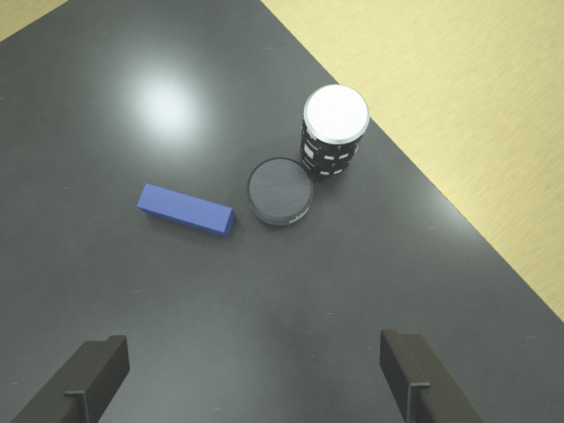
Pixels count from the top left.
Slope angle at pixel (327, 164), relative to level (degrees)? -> approximately 90°
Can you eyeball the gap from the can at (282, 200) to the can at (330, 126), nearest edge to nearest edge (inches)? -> approximately 0.4 in
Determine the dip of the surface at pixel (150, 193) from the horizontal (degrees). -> approximately 0°
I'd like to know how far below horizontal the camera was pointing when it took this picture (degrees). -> approximately 76°
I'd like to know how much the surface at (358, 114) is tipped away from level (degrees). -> approximately 0°
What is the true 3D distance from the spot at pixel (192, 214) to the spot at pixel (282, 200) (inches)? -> approximately 4.5 in
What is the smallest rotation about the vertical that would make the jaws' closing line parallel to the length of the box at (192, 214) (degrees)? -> approximately 18°
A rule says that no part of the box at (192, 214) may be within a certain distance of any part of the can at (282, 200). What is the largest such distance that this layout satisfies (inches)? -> approximately 0.9 in
